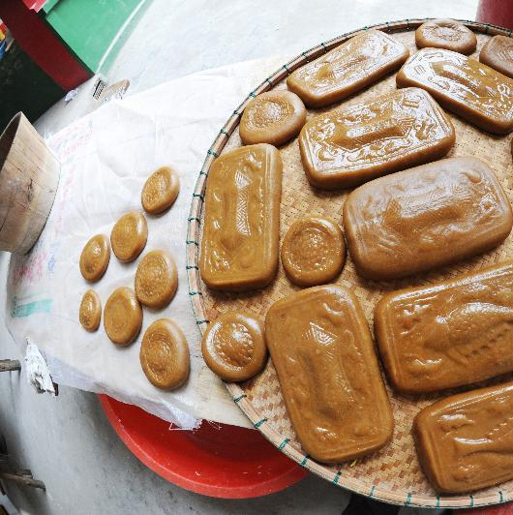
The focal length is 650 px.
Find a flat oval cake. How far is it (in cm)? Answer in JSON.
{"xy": [329, 374], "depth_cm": 79.8}
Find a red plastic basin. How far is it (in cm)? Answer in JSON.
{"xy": [204, 455], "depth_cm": 121.6}
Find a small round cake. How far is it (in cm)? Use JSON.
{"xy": [234, 346], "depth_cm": 84.5}
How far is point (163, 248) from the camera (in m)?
1.098
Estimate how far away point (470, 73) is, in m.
0.890
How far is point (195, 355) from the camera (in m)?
1.018
